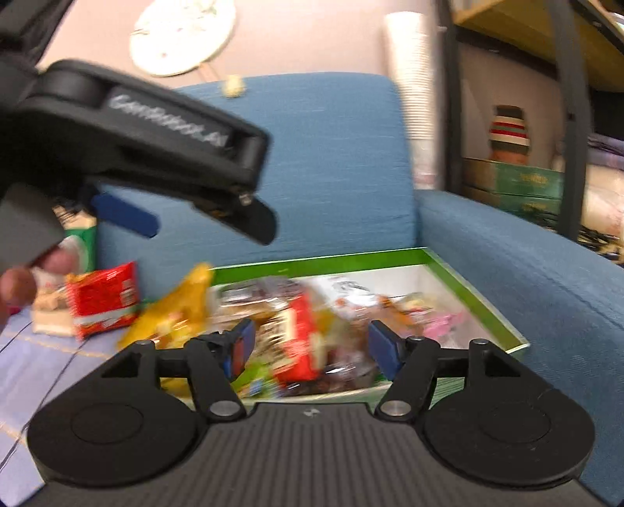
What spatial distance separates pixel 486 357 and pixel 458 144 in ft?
1.54

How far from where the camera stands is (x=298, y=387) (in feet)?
0.60

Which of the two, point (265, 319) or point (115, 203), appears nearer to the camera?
point (115, 203)

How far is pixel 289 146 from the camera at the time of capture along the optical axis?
0.36 metres

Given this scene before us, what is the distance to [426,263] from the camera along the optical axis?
13.63 inches

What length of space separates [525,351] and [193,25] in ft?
2.10

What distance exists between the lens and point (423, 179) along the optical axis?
0.43m

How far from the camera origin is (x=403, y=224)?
1.217 ft

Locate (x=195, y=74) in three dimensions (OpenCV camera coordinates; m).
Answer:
(-0.206, -0.316, 0.402)

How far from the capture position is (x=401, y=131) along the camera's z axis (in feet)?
1.22

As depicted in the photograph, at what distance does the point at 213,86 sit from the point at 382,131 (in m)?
0.26

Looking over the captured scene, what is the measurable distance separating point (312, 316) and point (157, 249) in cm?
26.1

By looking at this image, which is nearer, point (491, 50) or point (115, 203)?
point (115, 203)

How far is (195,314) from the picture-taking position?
0.19 metres

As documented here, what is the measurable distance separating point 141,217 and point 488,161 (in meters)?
0.45

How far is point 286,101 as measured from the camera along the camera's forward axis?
0.36 meters

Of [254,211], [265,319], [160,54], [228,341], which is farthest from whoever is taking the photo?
[160,54]

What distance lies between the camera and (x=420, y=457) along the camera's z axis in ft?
0.14

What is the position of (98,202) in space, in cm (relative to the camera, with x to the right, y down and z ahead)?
(-13.4, -3.4, 14.3)

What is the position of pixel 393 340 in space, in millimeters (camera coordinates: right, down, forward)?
(30, 31, 103)

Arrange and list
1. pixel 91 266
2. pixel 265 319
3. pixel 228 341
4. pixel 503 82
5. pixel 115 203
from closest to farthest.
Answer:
pixel 228 341 → pixel 115 203 → pixel 265 319 → pixel 91 266 → pixel 503 82

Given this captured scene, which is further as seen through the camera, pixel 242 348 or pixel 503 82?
pixel 503 82

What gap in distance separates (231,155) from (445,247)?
0.28 meters
